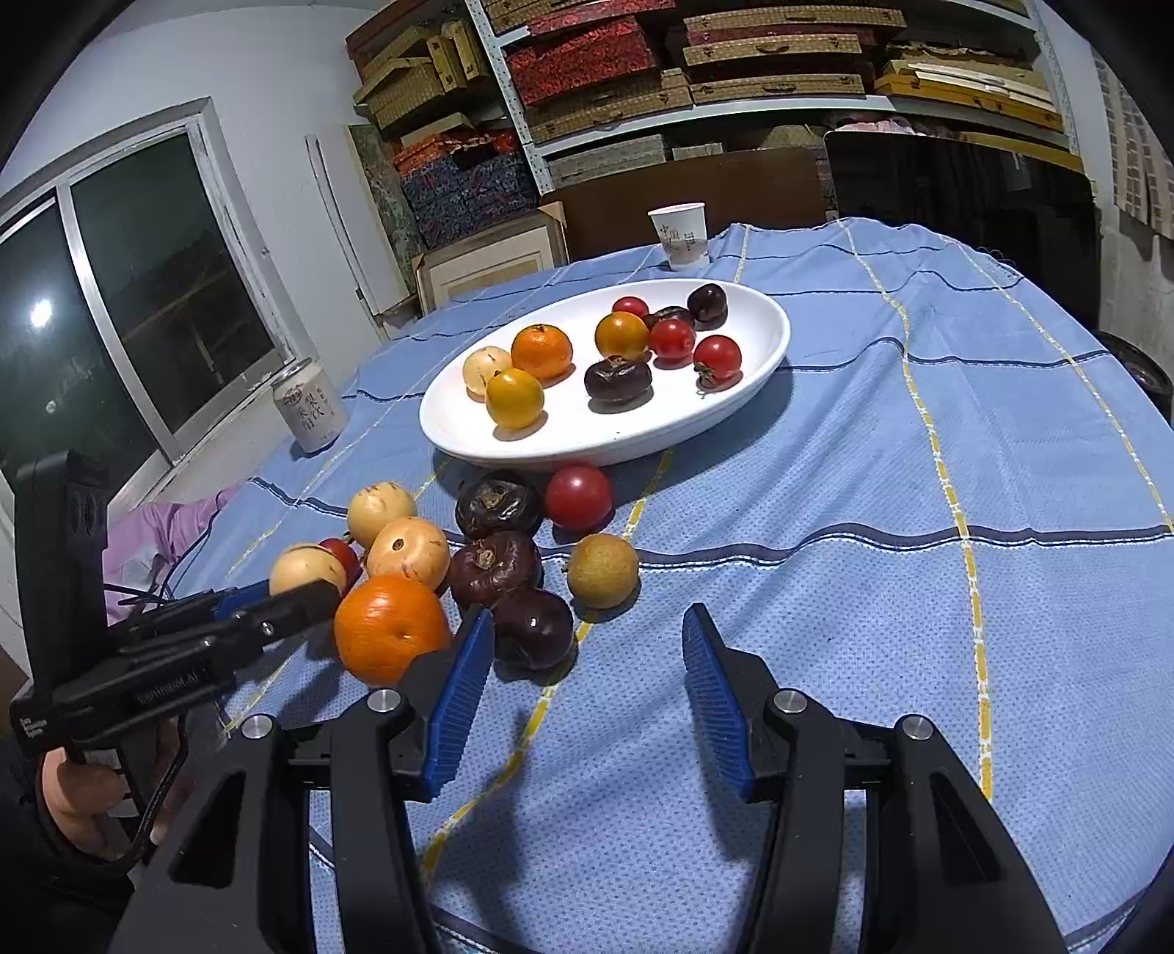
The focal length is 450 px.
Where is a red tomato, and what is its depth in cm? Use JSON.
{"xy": [577, 492], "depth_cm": 20.1}
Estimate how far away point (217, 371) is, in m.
1.048
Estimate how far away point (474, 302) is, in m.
0.704
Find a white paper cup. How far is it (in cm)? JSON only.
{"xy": [682, 233], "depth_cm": 48.2}
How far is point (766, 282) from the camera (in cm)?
41.1
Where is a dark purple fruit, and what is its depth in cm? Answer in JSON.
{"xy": [532, 621], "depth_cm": 14.8}
